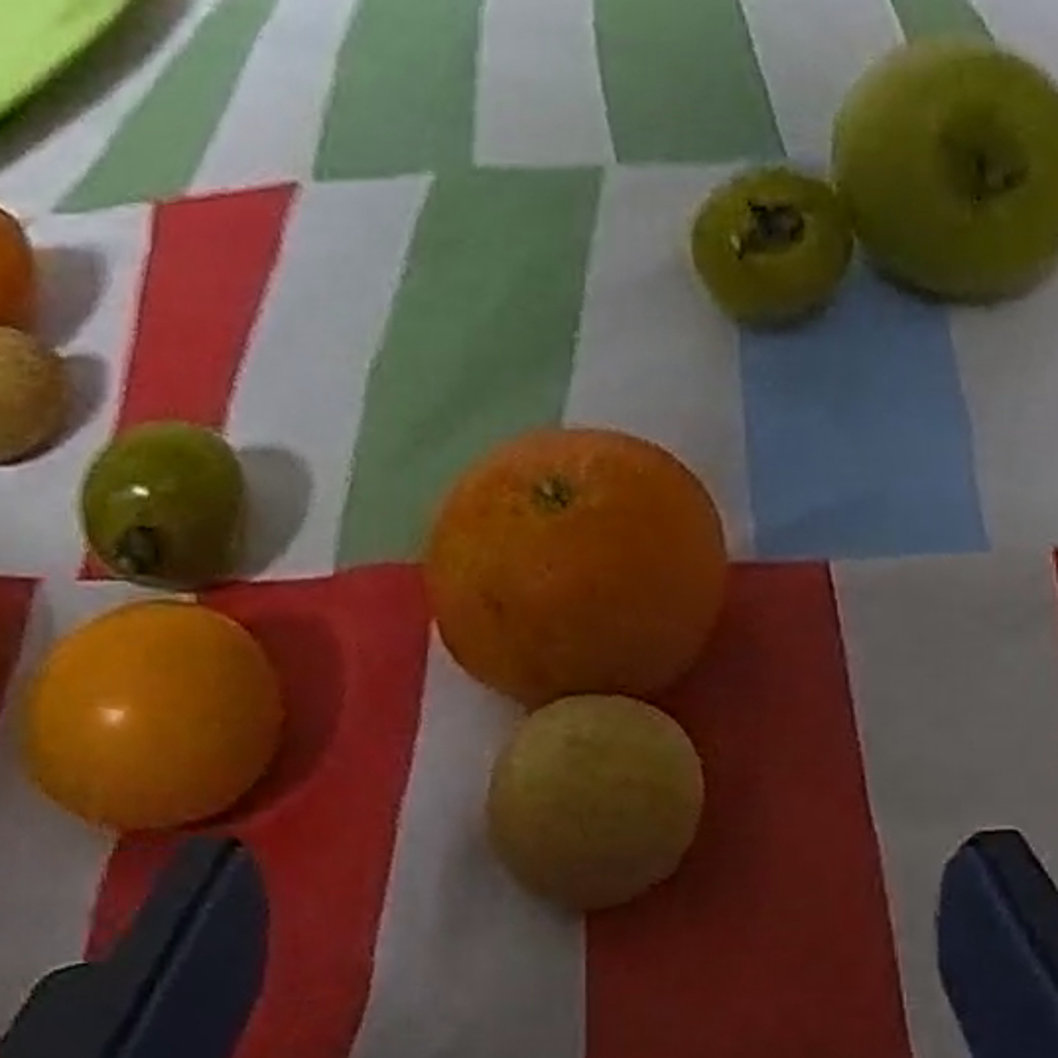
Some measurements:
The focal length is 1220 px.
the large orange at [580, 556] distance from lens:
158 mm
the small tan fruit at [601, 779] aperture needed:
27 mm
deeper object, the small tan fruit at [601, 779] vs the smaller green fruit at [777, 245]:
the smaller green fruit
